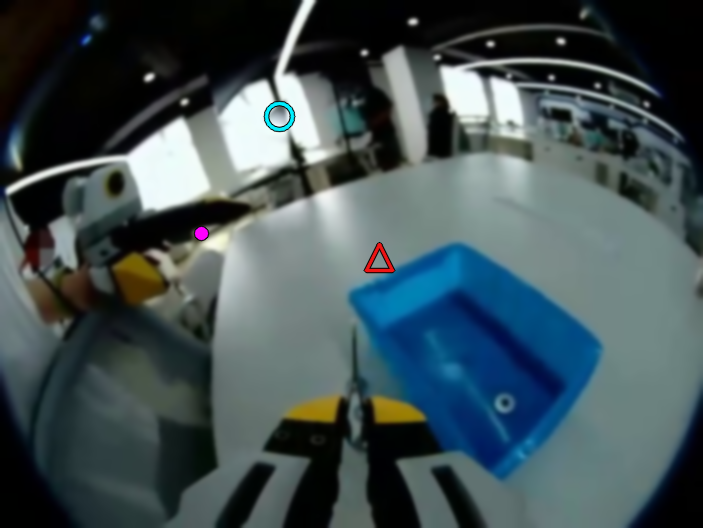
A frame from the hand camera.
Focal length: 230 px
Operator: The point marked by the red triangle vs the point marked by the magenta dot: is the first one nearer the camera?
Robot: yes
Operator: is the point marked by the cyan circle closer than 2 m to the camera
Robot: yes
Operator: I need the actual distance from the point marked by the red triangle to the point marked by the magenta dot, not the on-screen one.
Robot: 4.198 m
